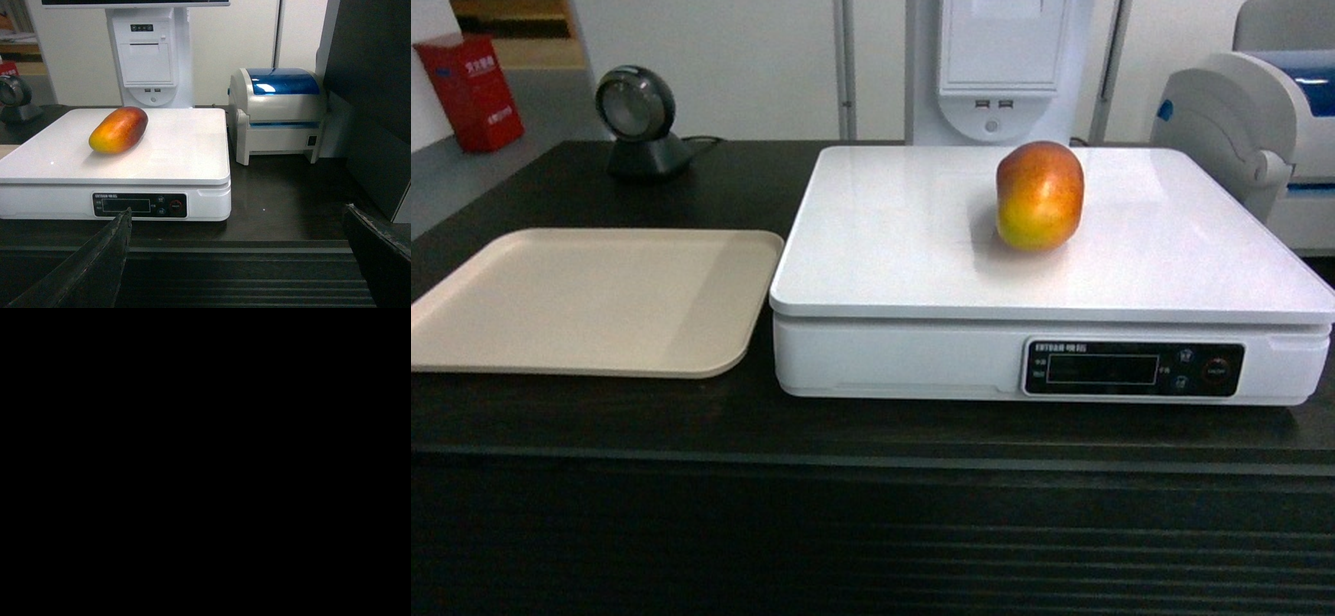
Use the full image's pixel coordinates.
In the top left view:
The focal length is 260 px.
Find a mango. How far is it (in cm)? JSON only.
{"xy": [118, 130], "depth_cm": 38.0}
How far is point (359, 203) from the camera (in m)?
0.432
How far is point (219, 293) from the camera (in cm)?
42.3
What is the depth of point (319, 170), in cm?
51.8
